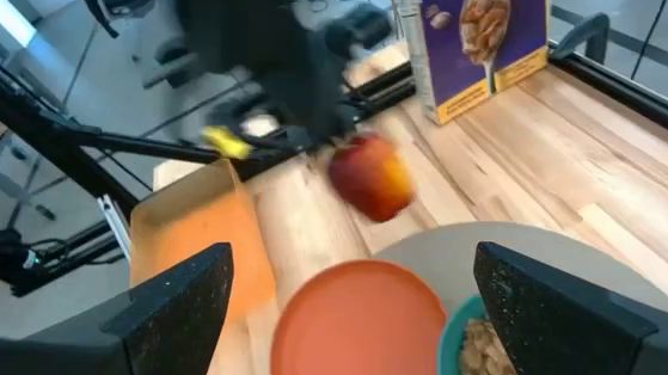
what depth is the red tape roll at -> no red tape roll in view
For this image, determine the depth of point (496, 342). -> 341mm
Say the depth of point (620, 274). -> 394mm
